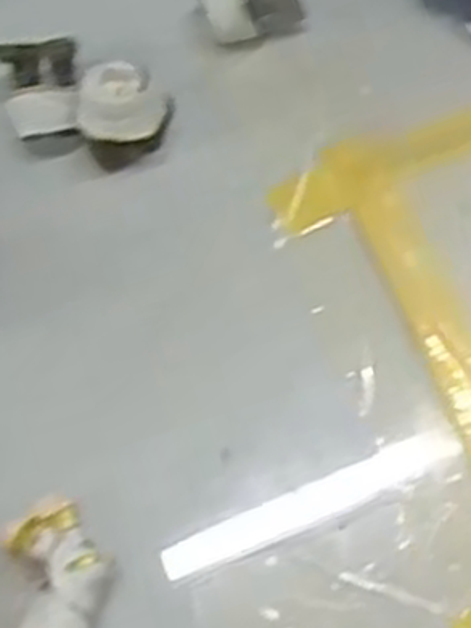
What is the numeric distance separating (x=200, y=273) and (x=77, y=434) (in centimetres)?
5.2

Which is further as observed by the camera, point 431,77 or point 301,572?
point 431,77

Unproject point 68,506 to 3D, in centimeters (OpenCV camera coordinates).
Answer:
(-4.0, 4.6, 31.0)

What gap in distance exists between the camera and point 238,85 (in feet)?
1.12

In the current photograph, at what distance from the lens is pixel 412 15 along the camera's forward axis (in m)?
0.34

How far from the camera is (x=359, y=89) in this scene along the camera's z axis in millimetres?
338

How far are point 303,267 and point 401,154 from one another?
0.137ft

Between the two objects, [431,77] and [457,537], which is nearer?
[457,537]

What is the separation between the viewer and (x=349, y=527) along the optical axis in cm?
30.3

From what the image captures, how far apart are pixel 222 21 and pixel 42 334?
100mm

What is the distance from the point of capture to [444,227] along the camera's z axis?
321 mm

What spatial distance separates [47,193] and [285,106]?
71 millimetres

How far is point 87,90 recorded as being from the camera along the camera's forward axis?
12.70 inches

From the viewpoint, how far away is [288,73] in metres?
0.34

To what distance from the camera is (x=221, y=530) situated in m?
0.30

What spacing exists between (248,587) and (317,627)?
19mm

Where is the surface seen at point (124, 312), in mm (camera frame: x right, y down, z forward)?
(-29, -1, 329)

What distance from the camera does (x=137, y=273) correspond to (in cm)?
33.2

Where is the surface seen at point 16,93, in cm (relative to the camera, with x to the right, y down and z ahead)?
(-6.1, -6.1, 33.6)
